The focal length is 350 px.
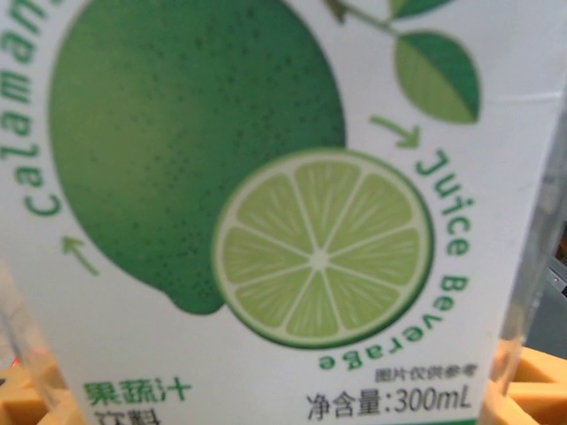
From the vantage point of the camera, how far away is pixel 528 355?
6.7cm

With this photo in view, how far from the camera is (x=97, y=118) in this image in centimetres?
3.4

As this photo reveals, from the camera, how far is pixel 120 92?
33 millimetres

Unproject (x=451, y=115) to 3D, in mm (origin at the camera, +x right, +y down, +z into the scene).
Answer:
(17, -10, 34)

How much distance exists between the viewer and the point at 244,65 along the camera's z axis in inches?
1.27

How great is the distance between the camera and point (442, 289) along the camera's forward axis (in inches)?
1.64

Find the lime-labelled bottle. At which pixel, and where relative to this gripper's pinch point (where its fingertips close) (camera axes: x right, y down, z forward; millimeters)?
[266,221], offset (-2, -33, -56)

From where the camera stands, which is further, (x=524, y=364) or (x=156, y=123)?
(x=524, y=364)

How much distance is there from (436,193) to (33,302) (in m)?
0.05

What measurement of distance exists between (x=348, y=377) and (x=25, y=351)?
1.80 inches

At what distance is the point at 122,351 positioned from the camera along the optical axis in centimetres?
4.5

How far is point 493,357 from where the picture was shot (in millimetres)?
47

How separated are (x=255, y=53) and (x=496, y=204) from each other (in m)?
0.03

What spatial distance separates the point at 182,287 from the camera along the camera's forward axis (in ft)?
0.14

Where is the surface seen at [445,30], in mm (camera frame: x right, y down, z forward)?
(15, -17, 32)
